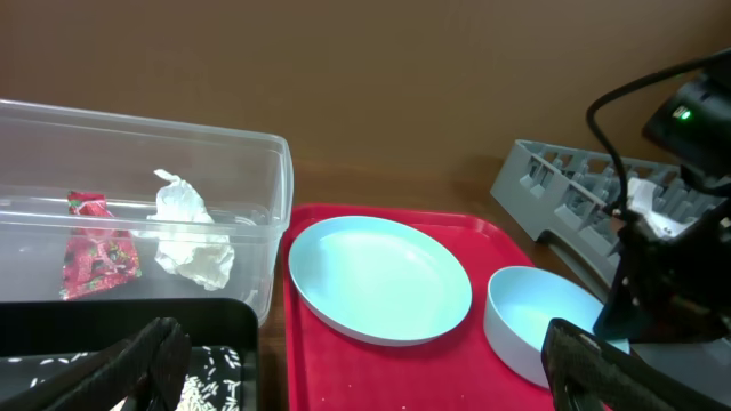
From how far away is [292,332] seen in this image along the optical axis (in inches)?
11.84

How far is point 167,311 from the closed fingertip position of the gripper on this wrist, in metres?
0.221

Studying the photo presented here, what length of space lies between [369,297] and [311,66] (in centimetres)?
36.3

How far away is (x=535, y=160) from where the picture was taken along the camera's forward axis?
21.67 inches

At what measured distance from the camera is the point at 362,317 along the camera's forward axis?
1.090ft

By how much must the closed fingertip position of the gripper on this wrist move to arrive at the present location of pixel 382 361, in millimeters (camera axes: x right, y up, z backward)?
(14, -92, -205)

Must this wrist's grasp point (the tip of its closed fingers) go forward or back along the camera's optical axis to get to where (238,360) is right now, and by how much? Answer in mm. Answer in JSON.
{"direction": "forward", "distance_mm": 181}

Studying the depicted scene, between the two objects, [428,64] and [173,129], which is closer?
[173,129]

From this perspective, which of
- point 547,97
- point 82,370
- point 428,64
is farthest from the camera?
point 547,97

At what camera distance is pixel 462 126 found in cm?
65.1

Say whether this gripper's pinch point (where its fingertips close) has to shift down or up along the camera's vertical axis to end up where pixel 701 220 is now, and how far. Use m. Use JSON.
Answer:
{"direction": "up", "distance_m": 0.023}

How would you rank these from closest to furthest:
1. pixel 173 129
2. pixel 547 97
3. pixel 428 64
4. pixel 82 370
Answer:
1. pixel 82 370
2. pixel 173 129
3. pixel 428 64
4. pixel 547 97

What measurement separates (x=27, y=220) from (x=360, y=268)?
269mm

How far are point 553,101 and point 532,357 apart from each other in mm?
519

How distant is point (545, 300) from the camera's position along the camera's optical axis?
0.392 m

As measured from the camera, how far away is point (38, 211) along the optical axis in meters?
0.364

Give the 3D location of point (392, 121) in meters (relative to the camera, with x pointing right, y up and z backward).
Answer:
(0.043, 0.142, -0.620)

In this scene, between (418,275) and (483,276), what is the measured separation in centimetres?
8.5

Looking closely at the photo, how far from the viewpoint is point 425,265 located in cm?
41.6

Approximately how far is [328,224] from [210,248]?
0.585 ft

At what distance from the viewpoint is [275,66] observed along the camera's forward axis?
0.541 metres

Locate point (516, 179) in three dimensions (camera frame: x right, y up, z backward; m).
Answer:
(0.235, 0.042, -0.579)

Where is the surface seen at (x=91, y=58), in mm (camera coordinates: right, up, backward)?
(-367, 198, -491)

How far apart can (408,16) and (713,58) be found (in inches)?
15.32

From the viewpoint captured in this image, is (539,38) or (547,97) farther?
(547,97)

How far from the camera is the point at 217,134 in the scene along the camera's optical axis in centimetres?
38.4

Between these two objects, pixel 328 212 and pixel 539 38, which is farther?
pixel 539 38
